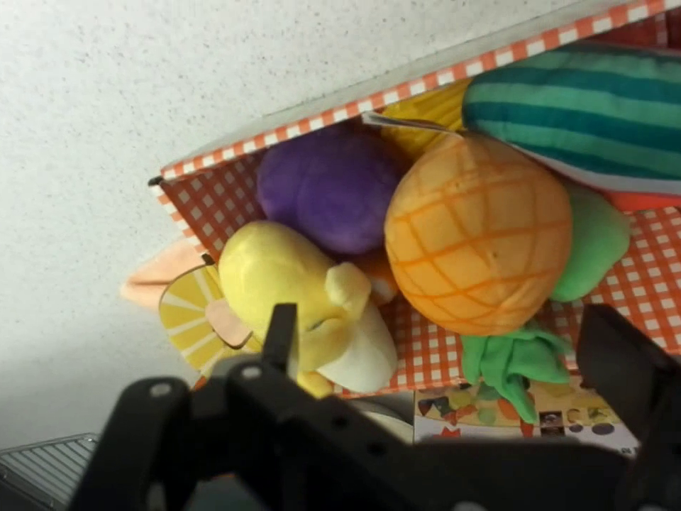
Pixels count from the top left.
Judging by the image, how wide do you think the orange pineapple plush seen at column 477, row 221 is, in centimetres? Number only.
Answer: 7.9
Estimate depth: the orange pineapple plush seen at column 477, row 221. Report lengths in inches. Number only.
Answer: 8.2
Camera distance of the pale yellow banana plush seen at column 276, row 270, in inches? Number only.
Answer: 9.6
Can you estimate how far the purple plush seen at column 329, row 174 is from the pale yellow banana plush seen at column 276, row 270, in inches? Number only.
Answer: 2.1
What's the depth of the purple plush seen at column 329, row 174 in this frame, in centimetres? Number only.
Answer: 25.6
